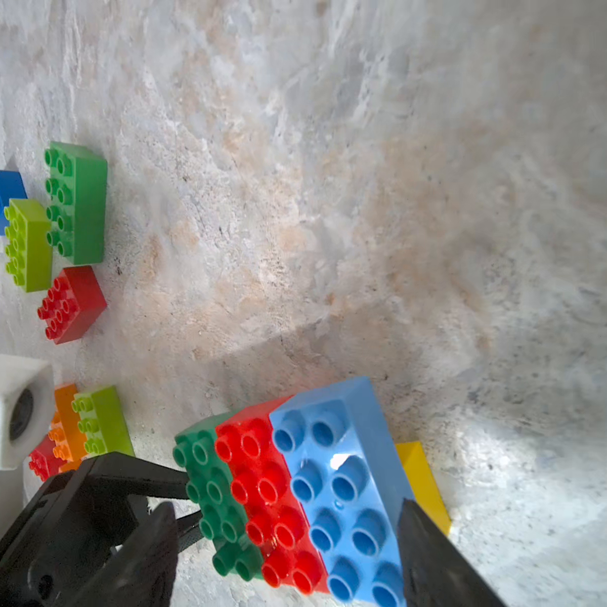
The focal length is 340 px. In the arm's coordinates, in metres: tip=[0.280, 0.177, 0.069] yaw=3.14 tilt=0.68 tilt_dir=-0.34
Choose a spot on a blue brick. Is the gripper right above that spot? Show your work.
Blue brick: at (333, 439)
Where the gripper would land: (316, 481)
Offset right in the picture ≈ 0.003 m
Offset up in the picture ≈ 0.014 m
Picture right, in the arm's axes = (cos(yaw), sin(yaw)) = (cos(3.14), sin(3.14)) = (-1.000, 0.002)
Picture up, in the arm's axes = (-sin(yaw), cos(yaw)) = (-0.002, -1.000)
Move = offset right × picture right + offset up × picture up = 0.003 × (-1.000, 0.002) + 0.014 × (-0.002, -1.000) = (-0.003, -0.014) m
New position = tip + move = (0.280, 0.177) + (-0.003, -0.014) = (0.277, 0.163) m
Length of the move = √((-0.003)² + (-0.014)²) = 0.014 m
Lined up (within 0.02 m)? 0.014 < 0.02, so yes
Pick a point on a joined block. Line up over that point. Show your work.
Joined block: at (29, 249)
Where the gripper would land: (316, 481)
Offset right in the picture ≈ -0.286 m
Offset up in the picture ≈ 0.055 m
Picture right, in the arm's axes = (cos(yaw), sin(yaw)) = (cos(3.14), sin(3.14)) = (-1.000, 0.002)
Picture up, in the arm's axes = (-sin(yaw), cos(yaw)) = (-0.002, -1.000)
Move = offset right × picture right + offset up × picture up = -0.286 × (-1.000, 0.002) + 0.055 × (-0.002, -1.000) = (0.286, -0.056) m
New position = tip + move = (0.280, 0.177) + (0.286, -0.056) = (0.566, 0.121) m
Length of the move = √(0.286² + (-0.056)²) = 0.291 m
Already lined up (within 0.02 m)? 0.291 ≥ 0.02, so no
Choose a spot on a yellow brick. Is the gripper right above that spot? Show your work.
Yellow brick: at (410, 449)
Where the gripper would land: (316, 481)
Offset right in the picture ≈ 0.018 m
Offset up in the picture ≈ -0.001 m
Picture right, in the arm's axes = (cos(yaw), sin(yaw)) = (cos(3.14), sin(3.14)) = (-1.000, 0.002)
Picture up, in the arm's axes = (-sin(yaw), cos(yaw)) = (-0.002, -1.000)
Move = offset right × picture right + offset up × picture up = 0.018 × (-1.000, 0.002) + (-0.001) × (-0.002, -1.000) = (-0.018, 0.001) m
New position = tip + move = (0.280, 0.177) + (-0.018, 0.001) = (0.262, 0.178) m
Length of the move = √((-0.018)² + 0.001²) = 0.018 m
Lined up (within 0.02 m)? 0.018 < 0.02, so yes
